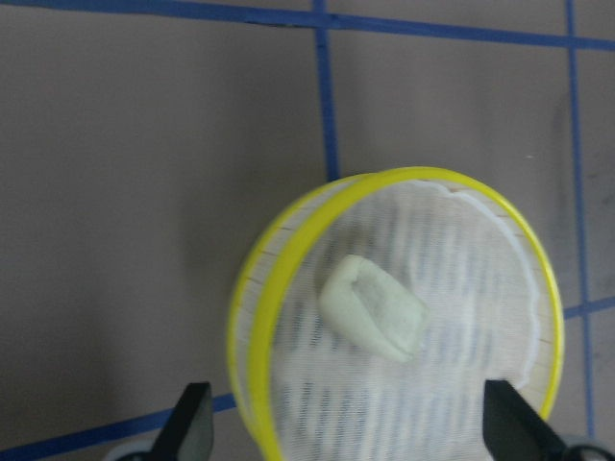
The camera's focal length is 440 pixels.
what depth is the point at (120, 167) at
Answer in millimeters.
Roughly 252 millimeters.
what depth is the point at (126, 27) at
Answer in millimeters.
Roughly 250 millimeters.
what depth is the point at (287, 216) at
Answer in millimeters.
Roughly 273 millimeters.
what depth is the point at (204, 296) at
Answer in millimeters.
Roughly 273 millimeters.
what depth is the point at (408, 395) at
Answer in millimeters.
Roughly 291 millimeters.
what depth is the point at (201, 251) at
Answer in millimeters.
Roughly 271 millimeters.
